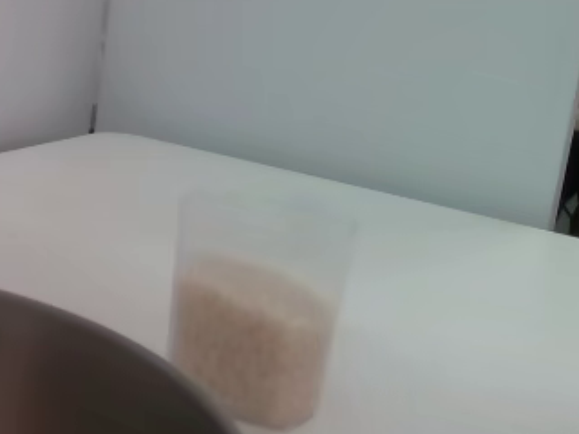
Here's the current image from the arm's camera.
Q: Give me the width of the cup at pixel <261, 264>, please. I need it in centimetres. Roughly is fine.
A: 6
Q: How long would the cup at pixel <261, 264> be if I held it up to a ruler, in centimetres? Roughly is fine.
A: 9
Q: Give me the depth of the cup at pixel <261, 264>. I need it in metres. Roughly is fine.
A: 0.39
